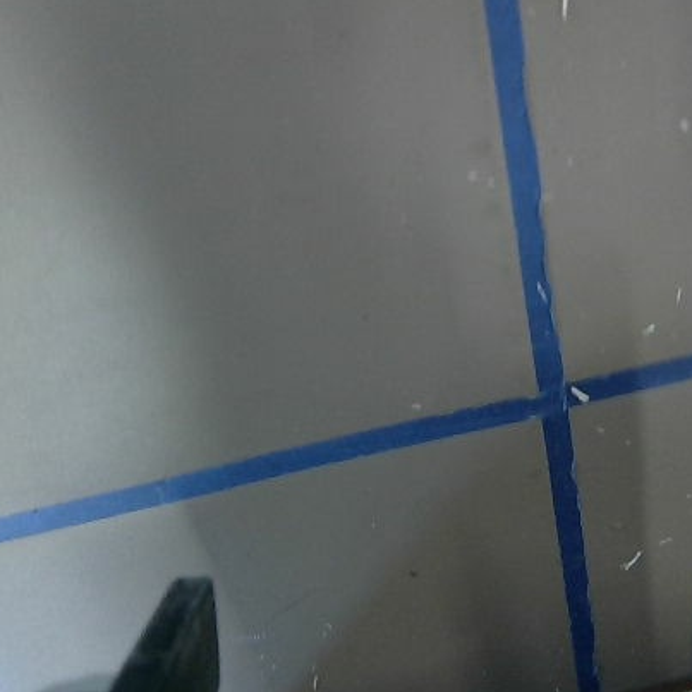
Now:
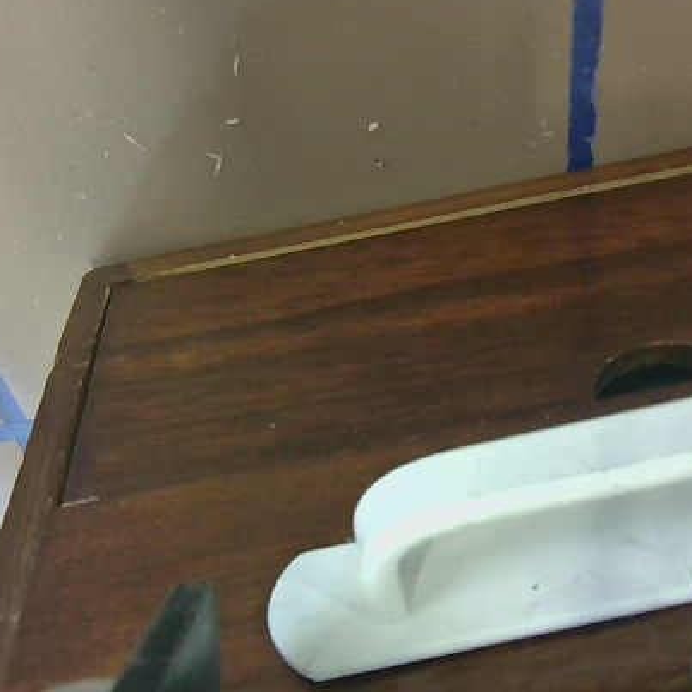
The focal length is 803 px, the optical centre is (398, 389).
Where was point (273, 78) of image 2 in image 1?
[343, 687]
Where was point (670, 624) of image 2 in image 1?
out of view
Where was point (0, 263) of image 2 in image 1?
out of view
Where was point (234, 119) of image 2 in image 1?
out of view
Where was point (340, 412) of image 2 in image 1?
out of view
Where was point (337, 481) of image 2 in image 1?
out of view
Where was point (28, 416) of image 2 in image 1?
out of view
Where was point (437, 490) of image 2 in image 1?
out of view
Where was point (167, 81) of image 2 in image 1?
out of view
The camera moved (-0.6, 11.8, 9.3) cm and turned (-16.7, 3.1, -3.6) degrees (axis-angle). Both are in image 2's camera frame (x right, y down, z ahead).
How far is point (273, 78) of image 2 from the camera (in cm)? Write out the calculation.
In image 1: (343, 687)
Lens distortion: small
With the camera's turn undone = (343, 687) rotated by (16.7, -3.1, 3.6) degrees = (293, 436)
Parallax in y = 436 - 78 = 358 px
Pixels from centre = 436 - 389 = 47 px
Depth = (focal length * move down - pixels from centre * move ahead) / parallax = (803 * 11.8 - 47 * 9.3) / 358 = (9475.4 - 437.1) / 358 = 9038.3 / 358 = 25.2 cm
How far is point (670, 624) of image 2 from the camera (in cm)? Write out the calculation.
In image 1: out of view, so can't triangulate
Depth ~ 15.4 cm
